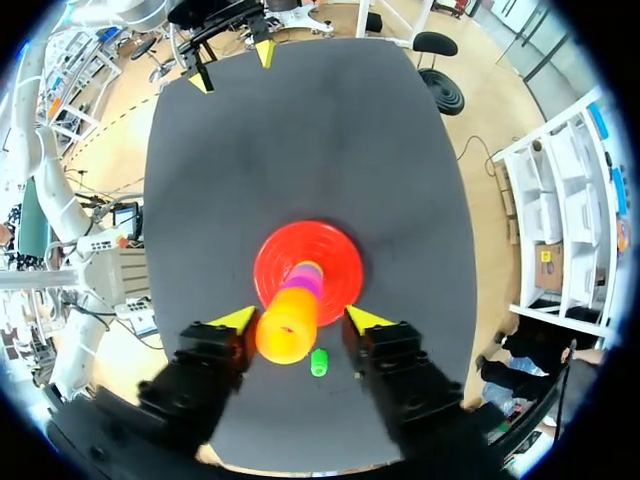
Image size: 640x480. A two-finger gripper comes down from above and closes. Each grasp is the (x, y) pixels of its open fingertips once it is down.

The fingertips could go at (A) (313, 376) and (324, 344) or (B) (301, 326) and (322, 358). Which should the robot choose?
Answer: A

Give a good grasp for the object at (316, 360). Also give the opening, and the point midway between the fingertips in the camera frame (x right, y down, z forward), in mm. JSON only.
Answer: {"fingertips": [[305, 359], [333, 360]], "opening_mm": 47, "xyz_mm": [19, 208, 303]}

